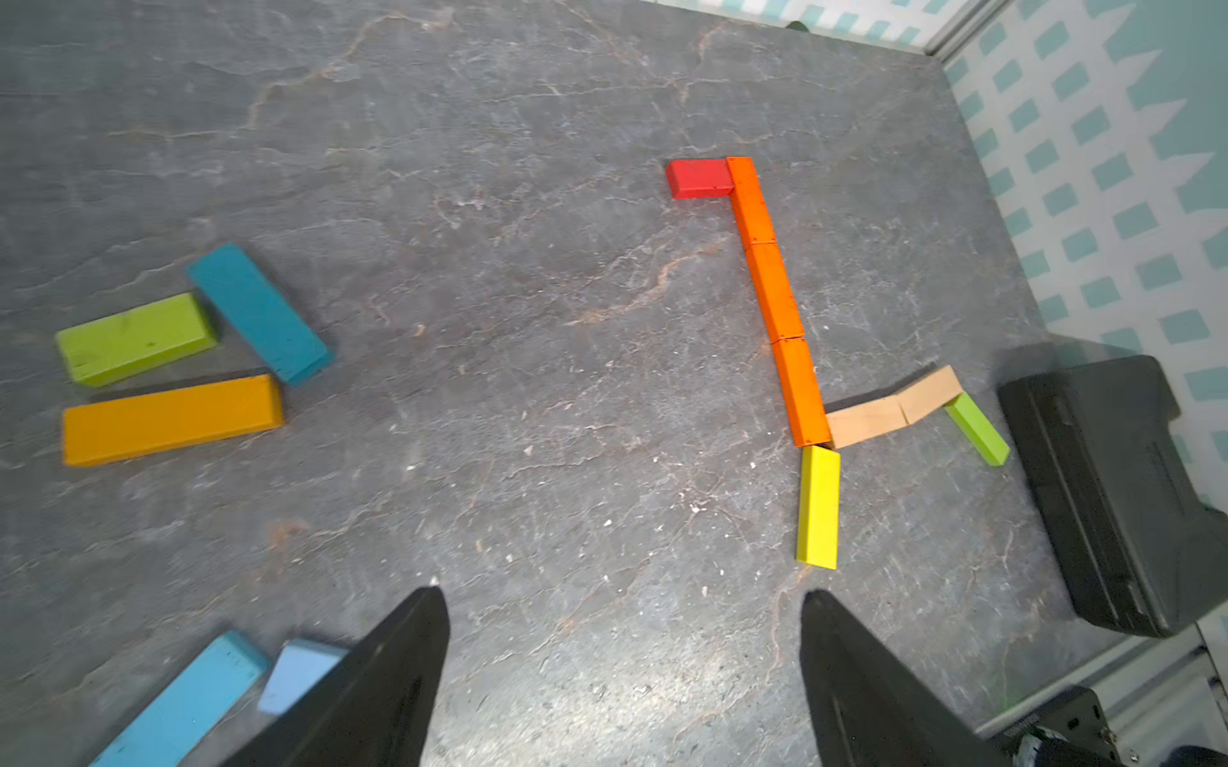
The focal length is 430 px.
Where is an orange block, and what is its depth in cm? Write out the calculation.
Position in the image: (130, 427)
Opposite edges: (165, 392), (175, 447)
Size in the image = √((175 - 165)² + (447 - 392)²) = 56 px
True size ≈ 3.0 cm
Depth = focal length × true size / size in the image = 430 × 3.0 / 56 = 23.0 cm
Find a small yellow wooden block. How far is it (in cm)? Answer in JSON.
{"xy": [820, 461], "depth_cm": 36.4}
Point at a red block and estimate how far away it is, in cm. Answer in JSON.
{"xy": [697, 177], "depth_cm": 40.2}
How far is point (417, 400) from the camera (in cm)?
29.1
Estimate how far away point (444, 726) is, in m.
0.251
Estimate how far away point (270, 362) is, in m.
0.260
